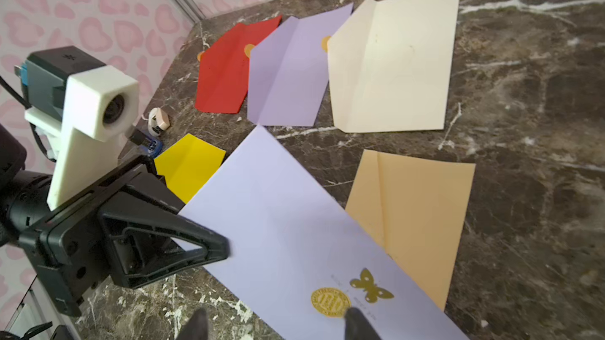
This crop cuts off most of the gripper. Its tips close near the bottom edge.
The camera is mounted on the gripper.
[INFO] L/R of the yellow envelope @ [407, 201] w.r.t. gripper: right
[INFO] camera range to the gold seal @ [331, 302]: 18.2 cm
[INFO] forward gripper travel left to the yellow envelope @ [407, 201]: 17.9 cm
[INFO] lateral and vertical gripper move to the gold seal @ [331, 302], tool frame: right by 3.6 cm and down by 6.8 cm
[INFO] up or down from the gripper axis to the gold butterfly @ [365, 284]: down
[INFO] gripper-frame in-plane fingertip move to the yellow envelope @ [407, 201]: right by 13.4 cm and down by 7.3 cm
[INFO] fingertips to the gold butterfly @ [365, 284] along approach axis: 5.9 cm
